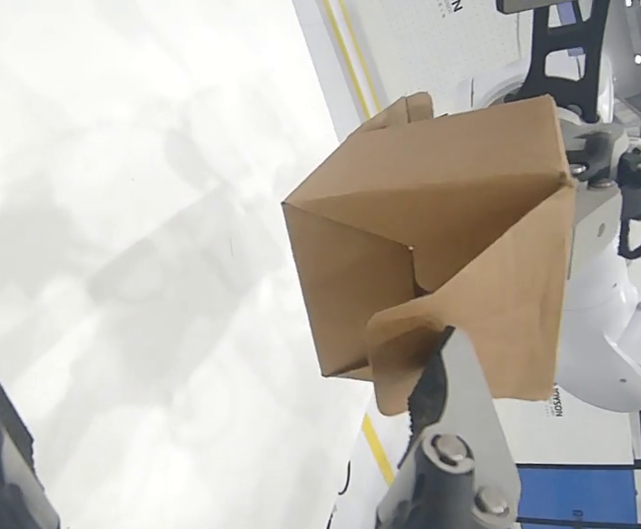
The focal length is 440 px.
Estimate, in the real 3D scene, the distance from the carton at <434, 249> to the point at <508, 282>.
2 cm
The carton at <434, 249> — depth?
15 cm
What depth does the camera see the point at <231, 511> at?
30 cm
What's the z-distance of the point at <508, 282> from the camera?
13 cm
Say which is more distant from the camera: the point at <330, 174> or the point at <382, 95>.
The point at <382, 95>
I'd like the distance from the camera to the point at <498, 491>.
9 cm
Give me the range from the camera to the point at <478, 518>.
8 cm
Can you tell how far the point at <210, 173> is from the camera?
36 cm
